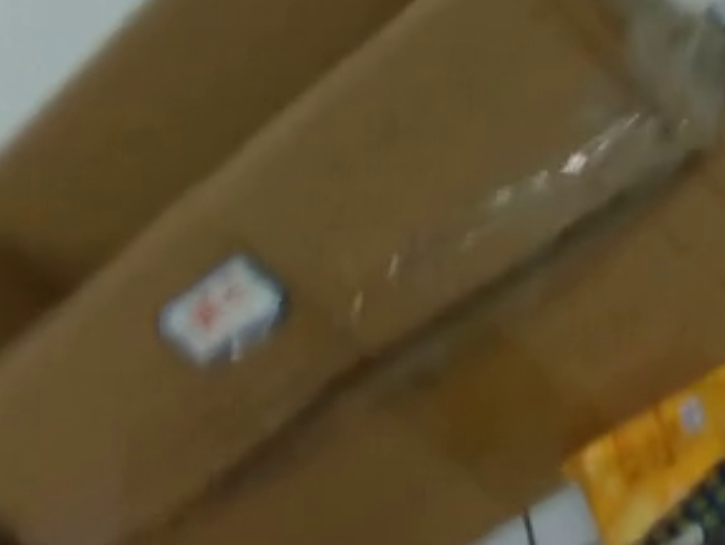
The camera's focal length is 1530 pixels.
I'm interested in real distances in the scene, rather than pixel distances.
The segment joining the spot at (457, 51) and the spot at (287, 21) has a length of 19.3cm.
Looking through the camera, the spot at (406, 406) is about 52.0cm away.
The spot at (528, 229) lies at roughly 47.1cm from the camera.
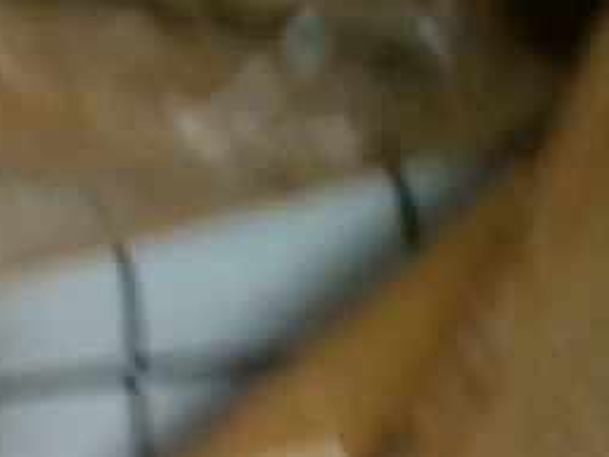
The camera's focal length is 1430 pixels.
The segment joining the spot at (408, 200) and the spot at (266, 216) has a length of 2.5cm.
Looking through the camera, the spot at (413, 356) is about 18.0cm away.
The spot at (17, 282) lies at roughly 24.1cm from the camera.
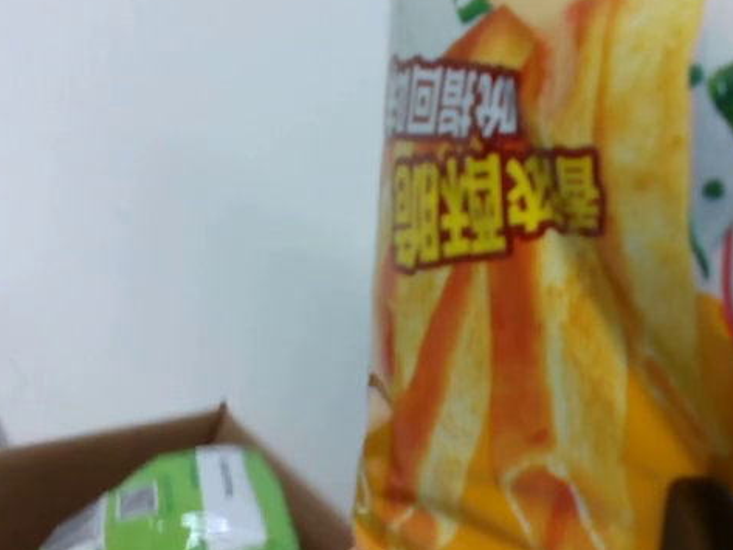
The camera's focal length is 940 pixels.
The segment joining the spot at (222, 290) and the spot at (161, 120) has a length of 11.3cm.
Looking through the camera, the spot at (47, 254) is about 60.6cm away.
The spot at (98, 151) lies at roughly 58.8cm from the camera.
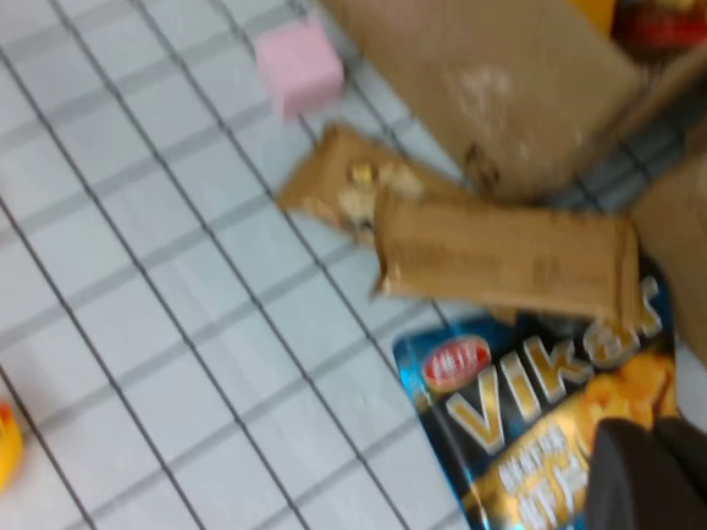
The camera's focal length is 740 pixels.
The segment joining the spot at (97, 340) and the spot at (164, 56) has a length of 18.5cm.
Looking through the camera, the spot at (354, 431) is about 38.4cm away.
The spot at (199, 155) lies at roughly 43.6cm from the camera.
